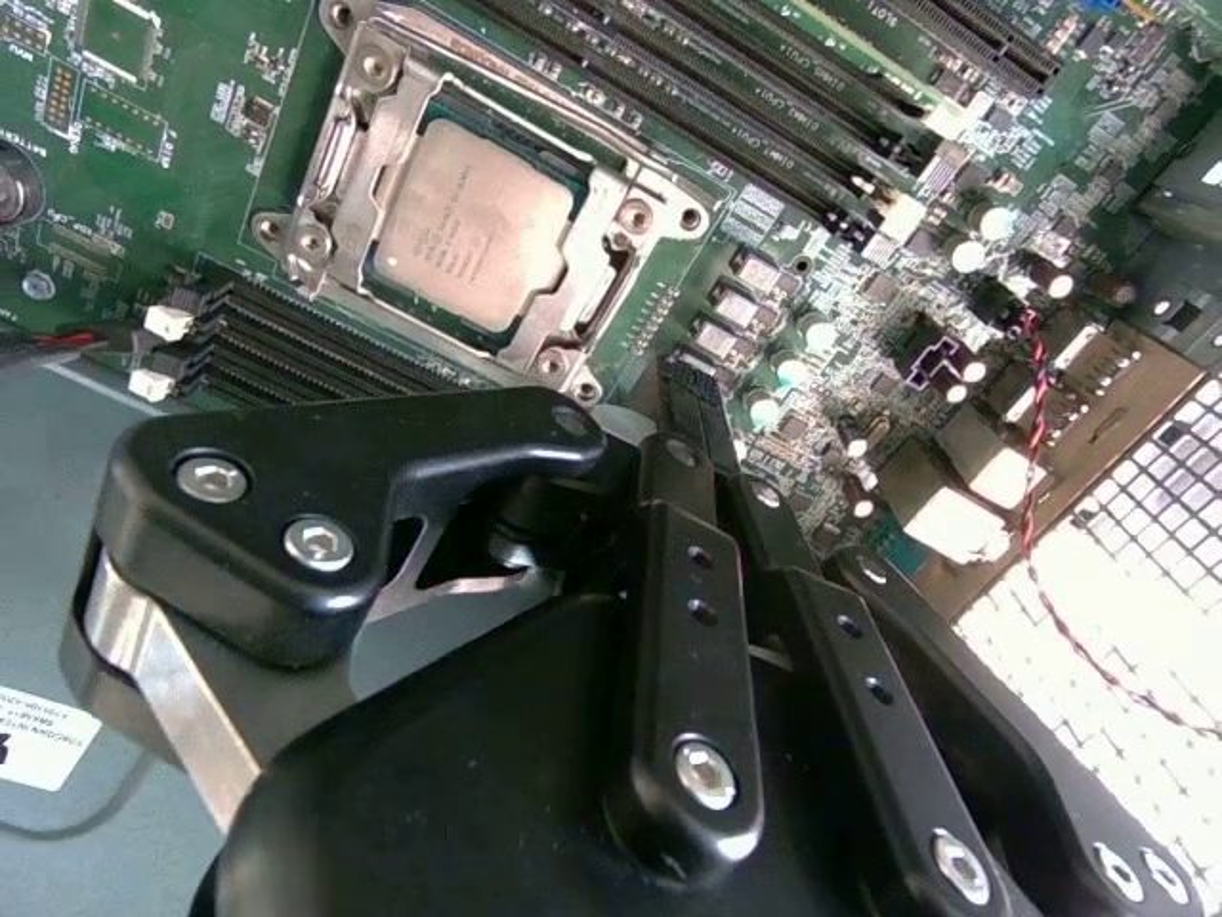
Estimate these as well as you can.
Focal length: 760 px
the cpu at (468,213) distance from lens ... 7.3 in
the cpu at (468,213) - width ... 1.8 in
